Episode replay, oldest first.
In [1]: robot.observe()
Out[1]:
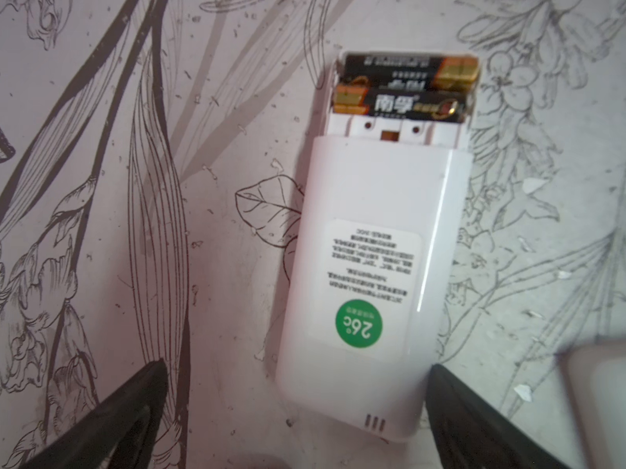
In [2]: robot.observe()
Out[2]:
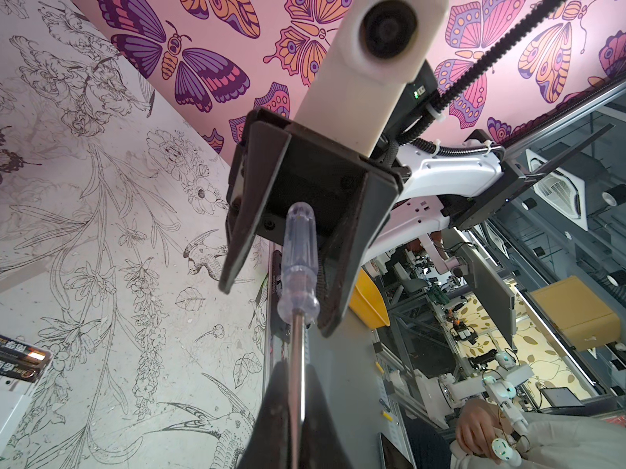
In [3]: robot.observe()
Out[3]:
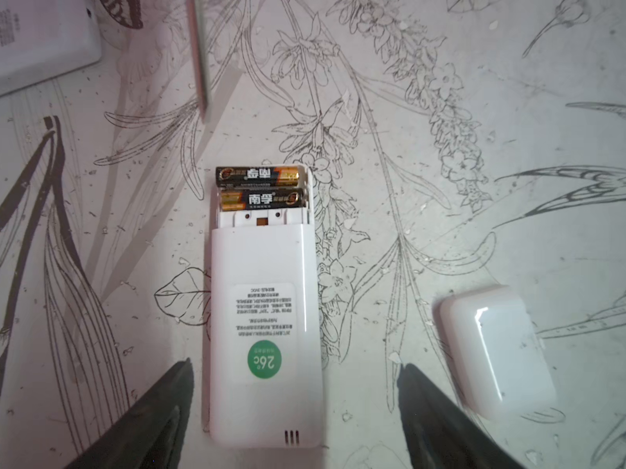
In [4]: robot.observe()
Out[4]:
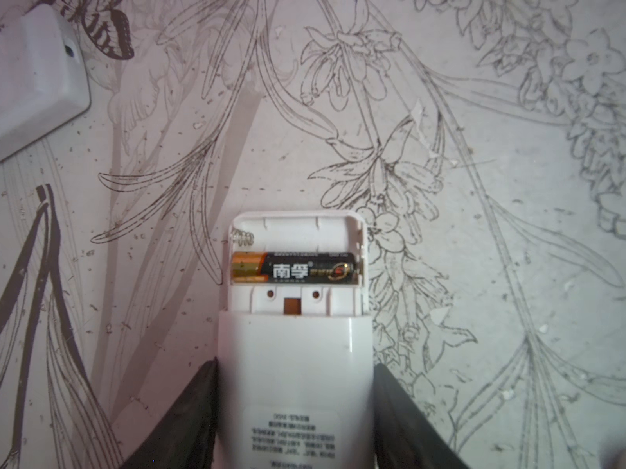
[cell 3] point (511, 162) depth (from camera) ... 15.9 cm
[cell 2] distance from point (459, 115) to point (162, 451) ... 83.4 cm
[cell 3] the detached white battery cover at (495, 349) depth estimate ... 13.2 cm
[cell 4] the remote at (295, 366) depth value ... 8.5 cm
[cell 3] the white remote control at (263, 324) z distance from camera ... 12.4 cm
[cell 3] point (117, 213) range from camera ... 14.7 cm
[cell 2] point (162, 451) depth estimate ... 24.9 cm
